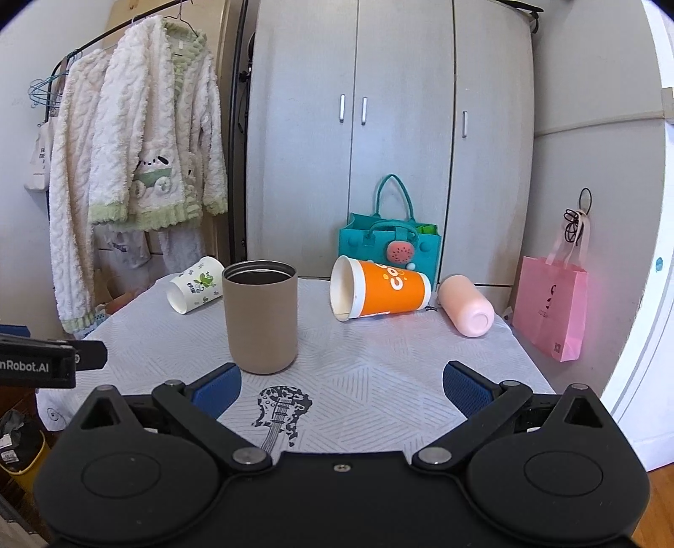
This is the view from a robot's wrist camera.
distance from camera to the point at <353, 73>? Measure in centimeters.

about 84 cm

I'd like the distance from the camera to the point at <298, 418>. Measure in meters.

about 0.26 m

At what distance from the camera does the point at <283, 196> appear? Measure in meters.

about 1.00 m

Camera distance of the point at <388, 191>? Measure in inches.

about 39 in

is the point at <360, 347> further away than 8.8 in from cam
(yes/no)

yes

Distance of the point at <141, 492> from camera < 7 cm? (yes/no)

yes

